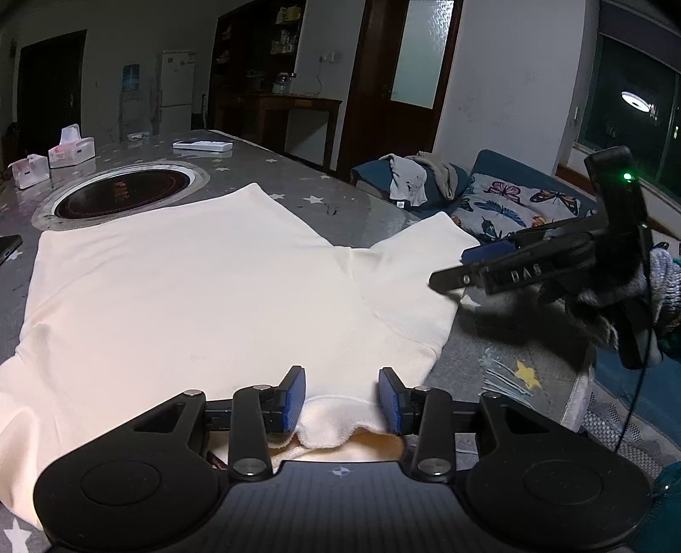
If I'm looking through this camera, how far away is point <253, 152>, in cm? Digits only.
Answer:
62.0
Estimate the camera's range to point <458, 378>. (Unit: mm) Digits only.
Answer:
189
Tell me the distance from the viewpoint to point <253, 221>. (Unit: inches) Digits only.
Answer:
12.2
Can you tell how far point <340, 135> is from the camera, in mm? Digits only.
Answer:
2351
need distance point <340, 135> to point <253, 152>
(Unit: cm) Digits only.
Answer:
202.1
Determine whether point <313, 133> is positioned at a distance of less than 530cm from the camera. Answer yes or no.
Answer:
yes
